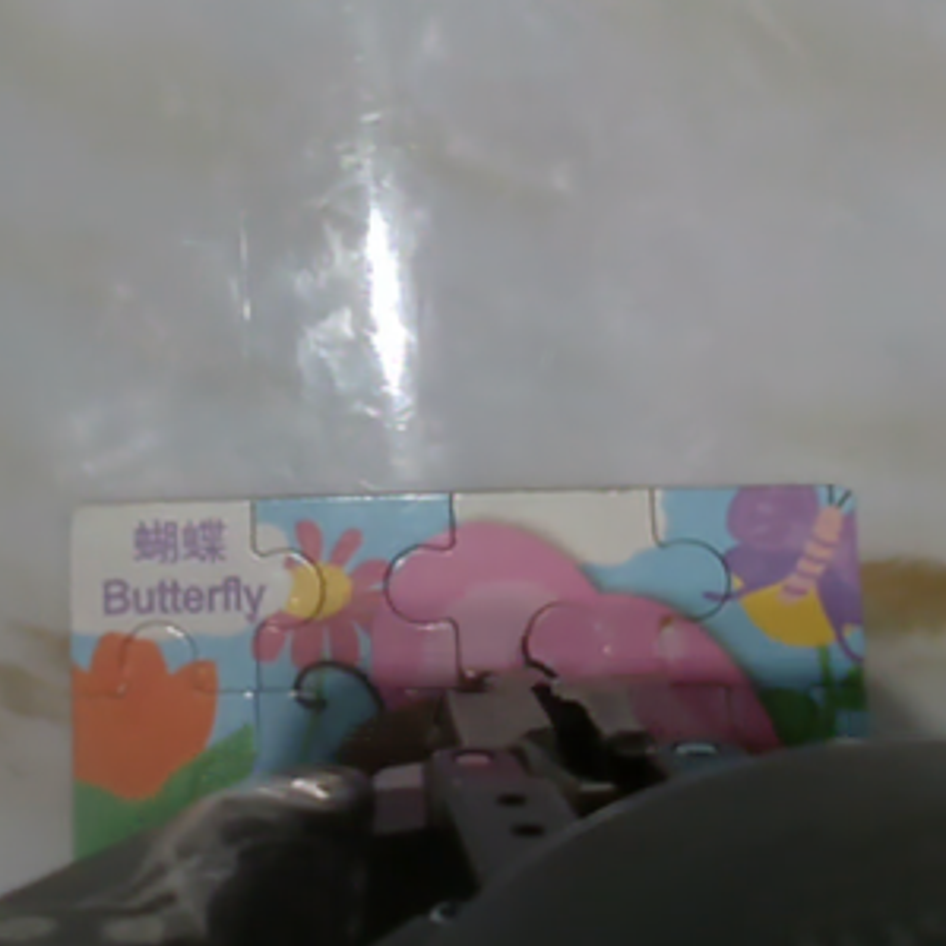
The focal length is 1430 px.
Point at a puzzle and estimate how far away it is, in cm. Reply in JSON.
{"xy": [276, 615], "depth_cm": 22.2}
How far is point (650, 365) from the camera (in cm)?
22.3
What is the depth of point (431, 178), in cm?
22.7
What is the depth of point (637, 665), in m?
0.22
